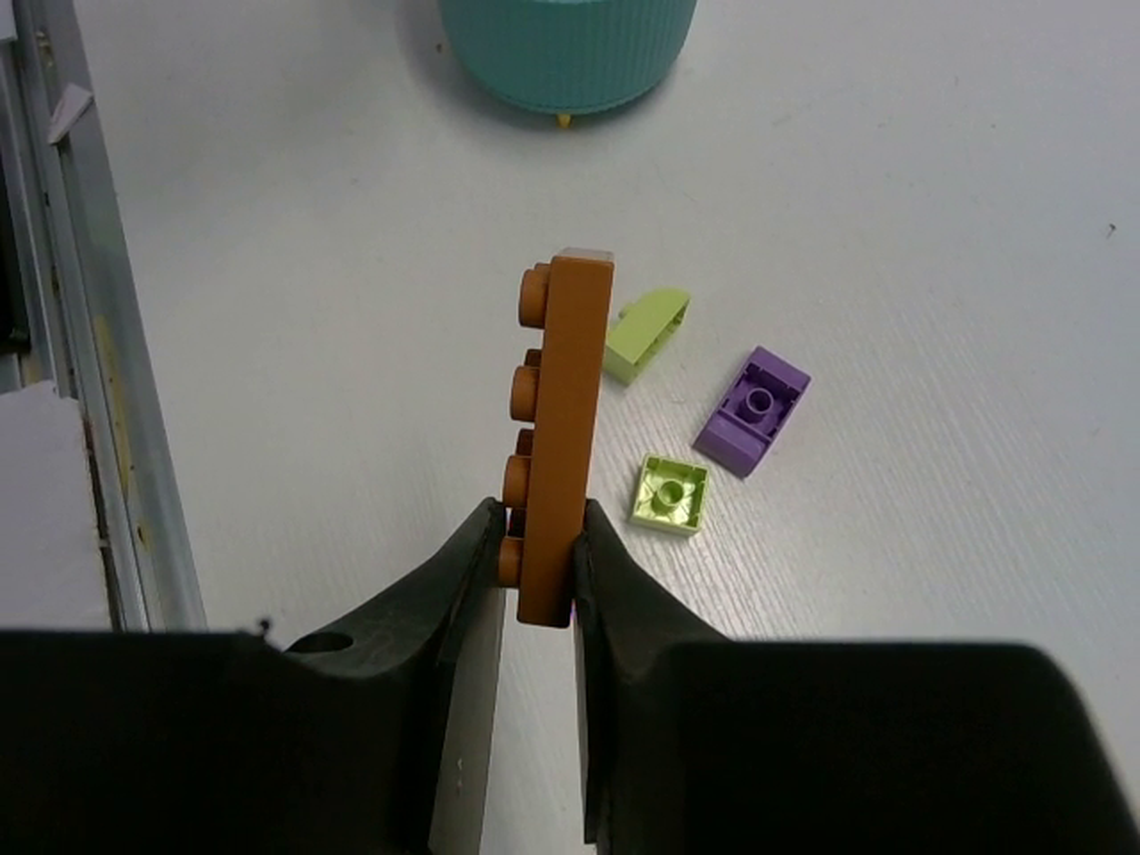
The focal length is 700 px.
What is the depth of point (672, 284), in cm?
38.1
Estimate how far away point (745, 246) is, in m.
0.39
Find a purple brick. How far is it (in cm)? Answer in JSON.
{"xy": [738, 435], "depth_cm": 33.8}
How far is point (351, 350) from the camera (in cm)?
37.2
